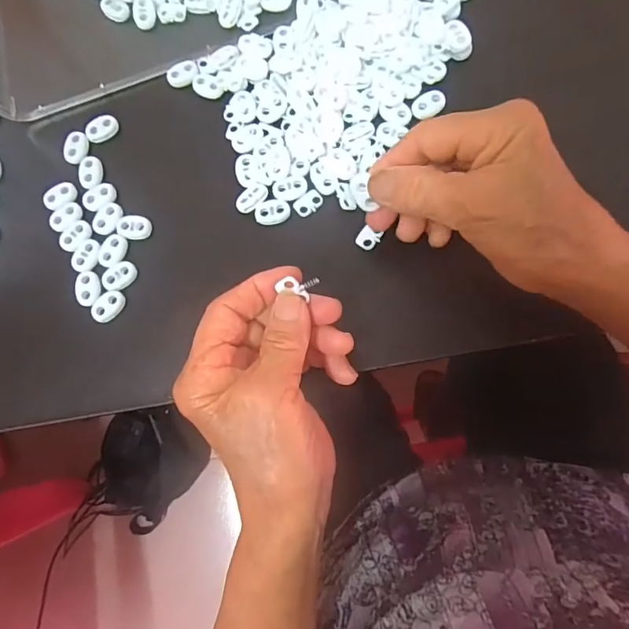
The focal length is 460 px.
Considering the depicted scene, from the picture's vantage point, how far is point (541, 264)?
0.21 metres

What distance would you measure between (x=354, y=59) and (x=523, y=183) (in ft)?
0.54

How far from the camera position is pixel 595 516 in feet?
1.00

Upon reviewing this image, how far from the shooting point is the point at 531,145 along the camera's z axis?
0.656ft

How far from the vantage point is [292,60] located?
30.8 centimetres

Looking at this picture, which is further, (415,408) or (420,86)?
(415,408)

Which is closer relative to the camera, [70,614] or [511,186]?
[511,186]

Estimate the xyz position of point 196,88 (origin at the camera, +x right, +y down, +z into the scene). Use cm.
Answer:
(-8.1, -15.4, 31.3)

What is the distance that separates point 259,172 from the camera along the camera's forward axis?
29.8 cm

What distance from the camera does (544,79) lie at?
1.139ft

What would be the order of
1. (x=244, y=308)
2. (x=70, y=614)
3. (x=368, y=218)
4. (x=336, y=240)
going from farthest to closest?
(x=70, y=614)
(x=336, y=240)
(x=368, y=218)
(x=244, y=308)

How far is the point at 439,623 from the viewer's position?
9.16 inches

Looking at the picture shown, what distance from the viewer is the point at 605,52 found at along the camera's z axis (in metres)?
0.33

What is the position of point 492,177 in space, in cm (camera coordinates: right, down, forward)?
(7.8, -6.0, 20.5)

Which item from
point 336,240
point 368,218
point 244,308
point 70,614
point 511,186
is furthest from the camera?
point 70,614

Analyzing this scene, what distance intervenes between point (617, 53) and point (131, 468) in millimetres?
1030

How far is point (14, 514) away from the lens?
0.79 metres

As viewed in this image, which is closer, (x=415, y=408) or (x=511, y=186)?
(x=511, y=186)

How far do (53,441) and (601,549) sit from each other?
3.859 ft

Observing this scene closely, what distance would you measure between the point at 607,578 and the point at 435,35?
12.80 inches

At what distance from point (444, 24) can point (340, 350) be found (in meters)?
0.23

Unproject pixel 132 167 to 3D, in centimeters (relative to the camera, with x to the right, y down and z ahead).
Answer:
(-12.4, -10.0, 31.0)

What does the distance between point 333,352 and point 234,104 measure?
18.7 centimetres
